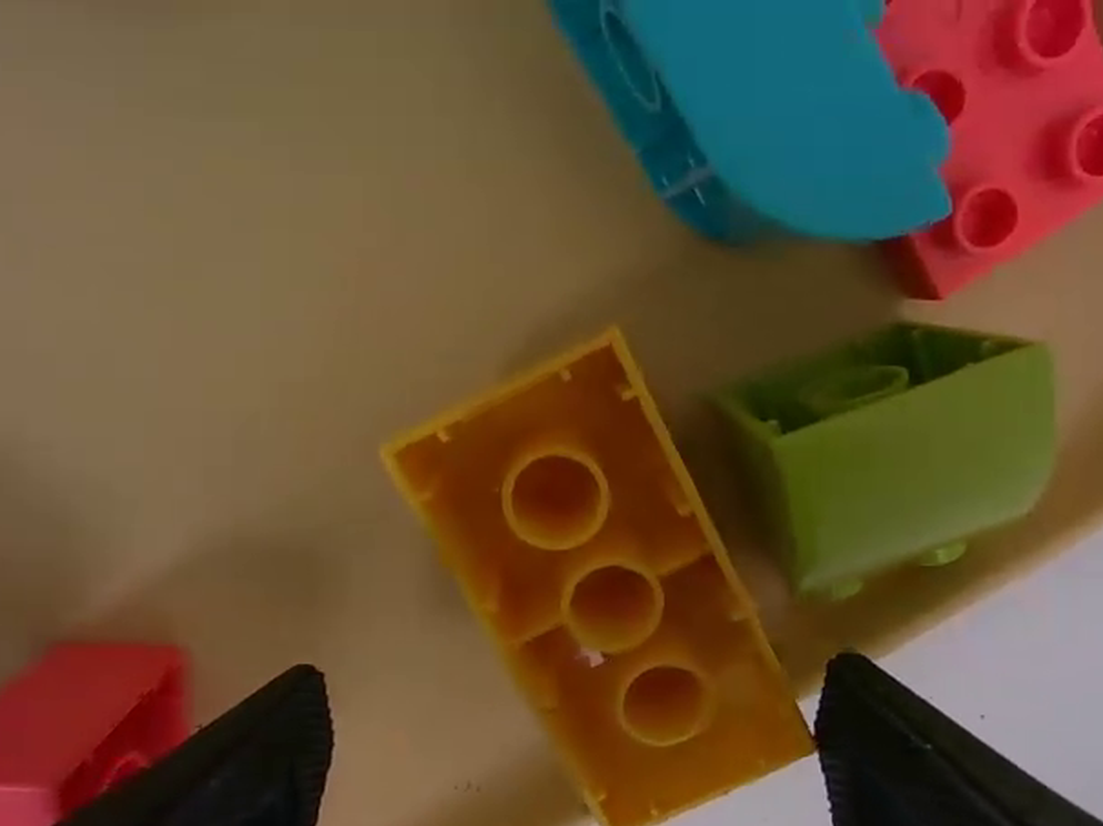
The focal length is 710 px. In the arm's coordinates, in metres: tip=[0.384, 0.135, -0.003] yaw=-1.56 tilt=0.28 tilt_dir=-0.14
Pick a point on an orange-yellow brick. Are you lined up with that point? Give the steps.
Orange-yellow brick: at (554, 492)
Spot straight below the gripper: (570, 691)
Gap right in the image ~ -0.002 m
Gap up in the image ~ 0.028 m
Image right, in the arm's axes = (cos(yaw), sin(yaw)) = (cos(-1.56), sin(-1.56)) = (0.011, -1.000)
Image up, in the arm's axes = (-sin(yaw), cos(yaw)) = (1.000, 0.011)
Move = gap right * image right + gap up * image up = -0.002 * (0.011, -1.000) + 0.028 * (1.000, 0.011) = (0.028, 0.002) m
New position = tip + move = (0.384, 0.135) + (0.028, 0.002) = (0.412, 0.137) m
Length of the move = sqrt(0.028**2 + 0.002**2) = 0.028 m
Lined up (within 0.02 m)? 0.028 >= 0.02, so no
